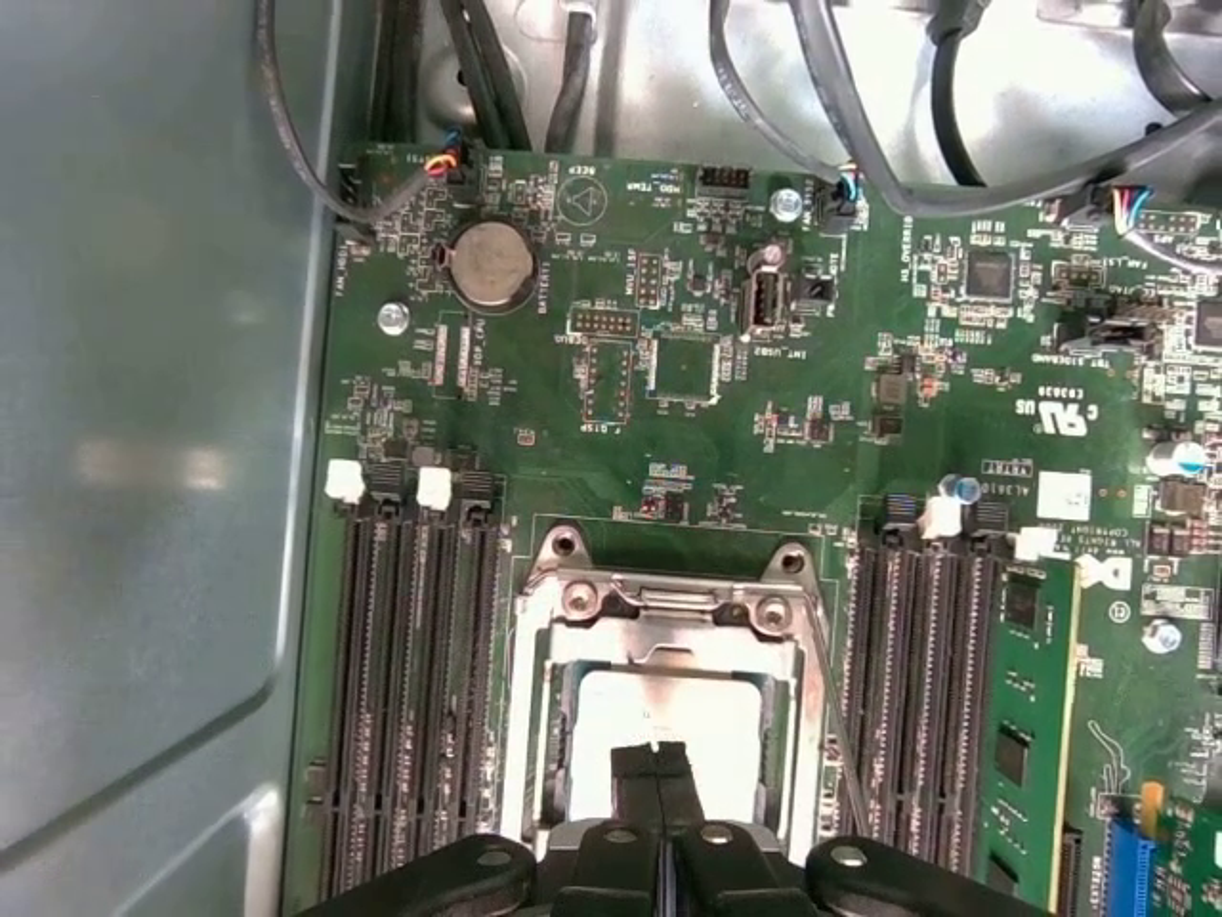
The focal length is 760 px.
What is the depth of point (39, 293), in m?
0.097
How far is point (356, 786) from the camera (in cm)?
18.4
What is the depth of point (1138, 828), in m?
0.179
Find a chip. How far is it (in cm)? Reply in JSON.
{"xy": [990, 268], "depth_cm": 18.6}
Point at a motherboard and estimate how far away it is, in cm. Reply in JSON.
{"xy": [669, 425], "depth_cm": 18.6}
